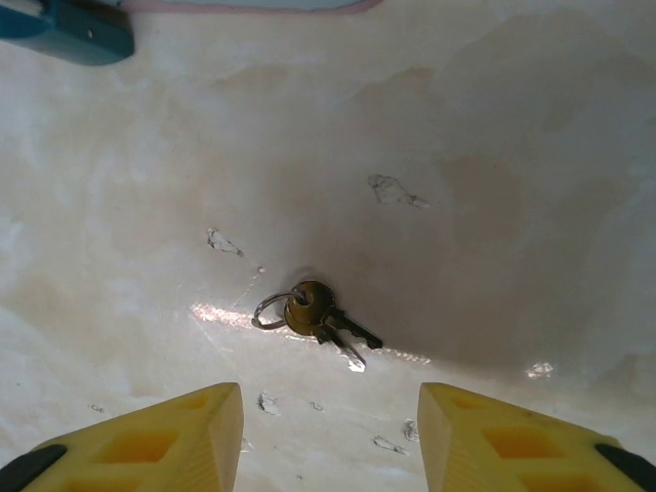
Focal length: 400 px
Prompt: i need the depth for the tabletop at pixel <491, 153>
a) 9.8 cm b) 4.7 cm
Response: a

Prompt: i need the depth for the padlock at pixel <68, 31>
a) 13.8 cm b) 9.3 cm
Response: b

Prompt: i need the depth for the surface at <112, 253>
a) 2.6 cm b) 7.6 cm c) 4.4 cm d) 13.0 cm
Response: d

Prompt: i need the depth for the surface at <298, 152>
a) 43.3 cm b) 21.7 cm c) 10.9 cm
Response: c

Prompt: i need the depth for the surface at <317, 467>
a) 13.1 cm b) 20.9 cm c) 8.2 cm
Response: a

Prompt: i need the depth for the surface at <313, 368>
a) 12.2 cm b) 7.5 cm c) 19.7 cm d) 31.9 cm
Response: a

